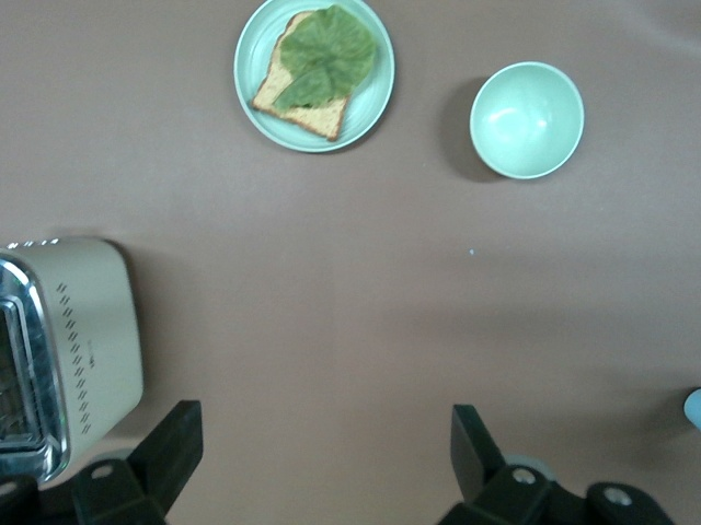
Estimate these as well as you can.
Query: In the image, going from the green bowl @ (527,117) to the toaster @ (71,376), is the direction up or down? Answer in JSON.
Result: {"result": "down"}
Query: Compared with the toaster @ (71,376), is the green bowl @ (527,117) on the right or the left in the picture? Answer in JSON.
Result: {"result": "right"}
Query: what's the camera-frame offset from the green bowl @ (527,117) to the plate @ (271,16) (left/right, up/down, forward/back)? I need it in cm. Positive means right and down and forward. Answer in JSON.
Result: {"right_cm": -32.6, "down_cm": -12.0, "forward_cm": -1.6}
Query: Given a 7 centimeters finger opening, is the green bowl @ (527,117) too wide? Answer in JSON.
Result: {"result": true}
